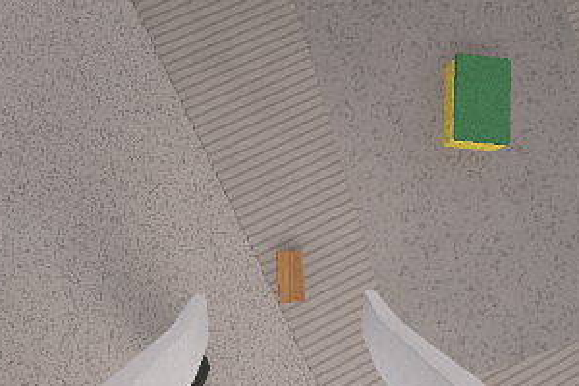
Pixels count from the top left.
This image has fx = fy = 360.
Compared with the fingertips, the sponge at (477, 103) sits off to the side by 21.3cm right.
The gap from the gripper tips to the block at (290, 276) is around 21.9cm.
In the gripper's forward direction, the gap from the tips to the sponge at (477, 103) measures 27.4cm.
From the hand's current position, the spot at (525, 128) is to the right.
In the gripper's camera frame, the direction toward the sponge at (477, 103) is up.
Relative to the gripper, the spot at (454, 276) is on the right.
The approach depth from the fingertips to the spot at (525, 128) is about 29.8cm.
